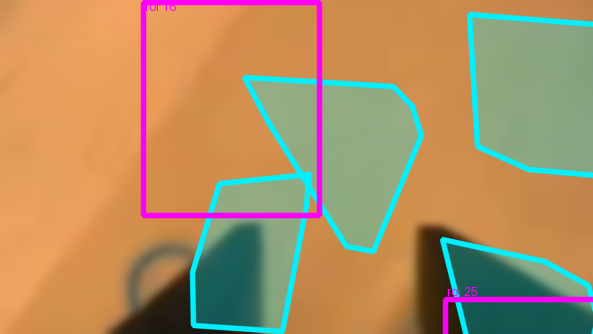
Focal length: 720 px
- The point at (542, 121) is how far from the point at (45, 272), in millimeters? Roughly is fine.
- 167 millimetres.
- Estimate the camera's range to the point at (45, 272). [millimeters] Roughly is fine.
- 225 millimetres.
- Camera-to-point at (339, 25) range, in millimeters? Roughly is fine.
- 246 millimetres.
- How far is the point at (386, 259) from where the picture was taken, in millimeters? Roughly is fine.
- 228 millimetres.
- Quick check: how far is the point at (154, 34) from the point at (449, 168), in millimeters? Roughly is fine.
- 108 millimetres.
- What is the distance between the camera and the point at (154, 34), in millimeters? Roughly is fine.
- 245 millimetres.
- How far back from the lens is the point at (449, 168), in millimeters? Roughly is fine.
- 235 millimetres.
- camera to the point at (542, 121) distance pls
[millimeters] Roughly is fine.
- 239 millimetres.
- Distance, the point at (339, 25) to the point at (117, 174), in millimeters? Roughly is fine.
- 90 millimetres.
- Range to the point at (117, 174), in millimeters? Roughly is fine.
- 233 millimetres.
